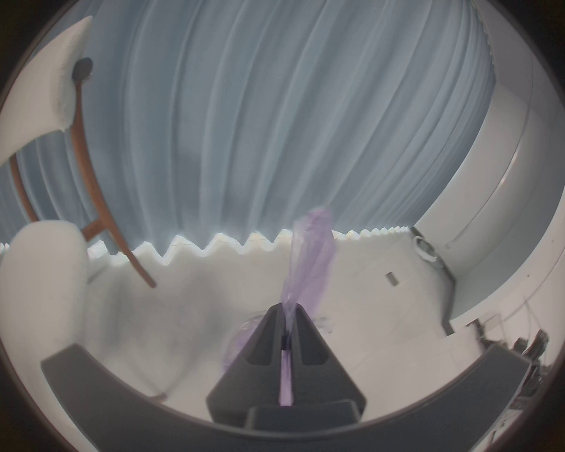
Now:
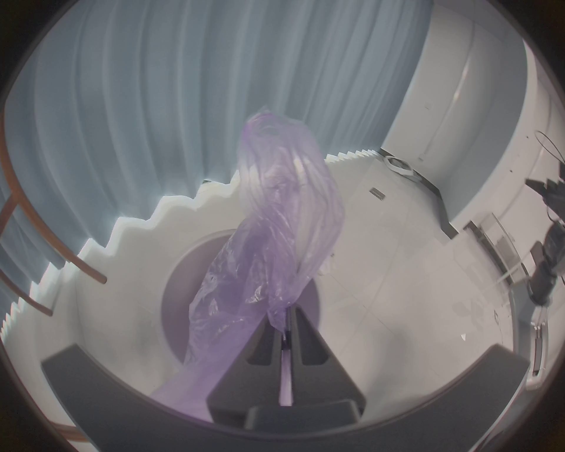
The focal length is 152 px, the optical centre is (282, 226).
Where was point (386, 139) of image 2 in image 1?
[420, 219]
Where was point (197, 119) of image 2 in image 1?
[266, 192]
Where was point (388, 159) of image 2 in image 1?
[417, 240]
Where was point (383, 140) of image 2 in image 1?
[418, 219]
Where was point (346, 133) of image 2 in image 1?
[383, 214]
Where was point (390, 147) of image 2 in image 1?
[423, 228]
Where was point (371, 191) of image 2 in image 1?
[387, 275]
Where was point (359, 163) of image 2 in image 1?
[388, 239]
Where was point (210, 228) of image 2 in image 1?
[248, 276]
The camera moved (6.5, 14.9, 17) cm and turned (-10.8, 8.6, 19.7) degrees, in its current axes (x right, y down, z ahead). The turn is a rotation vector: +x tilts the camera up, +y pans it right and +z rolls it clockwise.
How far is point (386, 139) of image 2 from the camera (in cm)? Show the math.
Same point in image 1: (420, 219)
Lens distortion: too large to triangulate
Estimated depth ≈ 160.0 cm
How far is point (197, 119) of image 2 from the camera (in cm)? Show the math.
Same point in image 1: (266, 192)
Lens distortion: too large to triangulate
Estimated depth ≈ 40.6 cm
